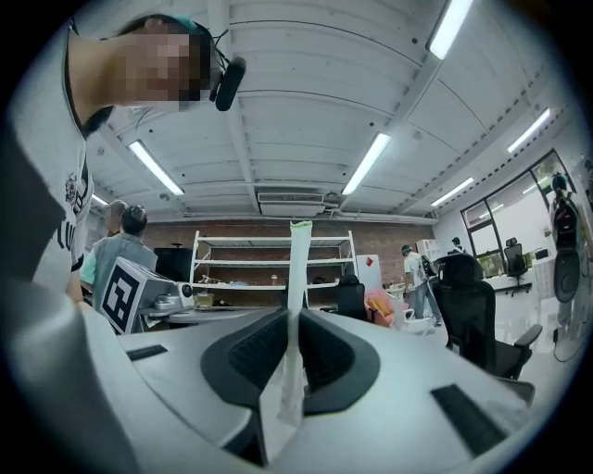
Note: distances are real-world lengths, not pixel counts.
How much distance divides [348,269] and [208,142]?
241.2 cm

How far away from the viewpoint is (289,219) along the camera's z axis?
2415 mm

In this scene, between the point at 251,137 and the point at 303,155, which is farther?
the point at 303,155

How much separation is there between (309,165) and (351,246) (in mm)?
1256

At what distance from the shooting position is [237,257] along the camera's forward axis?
2.158 meters

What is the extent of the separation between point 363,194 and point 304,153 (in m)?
1.330

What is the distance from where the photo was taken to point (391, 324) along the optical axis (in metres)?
1.113

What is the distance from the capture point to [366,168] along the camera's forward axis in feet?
4.200

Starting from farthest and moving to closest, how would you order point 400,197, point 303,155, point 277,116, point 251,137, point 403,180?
point 400,197 > point 403,180 > point 303,155 > point 251,137 > point 277,116

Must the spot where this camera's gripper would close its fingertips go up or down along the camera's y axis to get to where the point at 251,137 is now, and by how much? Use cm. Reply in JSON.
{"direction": "up", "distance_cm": 105.8}

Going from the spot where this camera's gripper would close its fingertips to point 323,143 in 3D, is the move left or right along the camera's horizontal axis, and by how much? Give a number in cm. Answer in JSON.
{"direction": "right", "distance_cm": 29.1}

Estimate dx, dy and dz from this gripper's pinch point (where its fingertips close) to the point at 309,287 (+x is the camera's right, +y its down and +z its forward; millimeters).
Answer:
(158, 569, 1608)

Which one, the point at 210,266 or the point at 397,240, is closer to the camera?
the point at 210,266

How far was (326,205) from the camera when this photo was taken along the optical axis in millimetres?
2246

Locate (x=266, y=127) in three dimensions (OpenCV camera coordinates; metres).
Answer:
(-0.288, -1.046, 1.097)

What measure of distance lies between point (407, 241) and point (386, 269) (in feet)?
2.968

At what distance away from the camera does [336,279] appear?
1.962m

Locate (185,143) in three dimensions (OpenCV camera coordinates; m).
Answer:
(-1.165, -1.002, 1.064)

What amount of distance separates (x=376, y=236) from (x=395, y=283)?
38.08 inches

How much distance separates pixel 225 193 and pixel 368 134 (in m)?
2.070

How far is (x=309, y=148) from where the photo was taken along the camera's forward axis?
1364 millimetres

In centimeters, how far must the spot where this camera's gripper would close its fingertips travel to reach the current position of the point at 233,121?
136.0

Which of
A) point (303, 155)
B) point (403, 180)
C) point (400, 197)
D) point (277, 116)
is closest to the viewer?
point (277, 116)

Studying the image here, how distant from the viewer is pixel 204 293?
161.1cm

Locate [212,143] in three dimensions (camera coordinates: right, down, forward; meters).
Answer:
(-0.873, -0.989, 1.154)

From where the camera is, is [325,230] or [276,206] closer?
[276,206]

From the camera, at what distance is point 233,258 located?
2145 mm
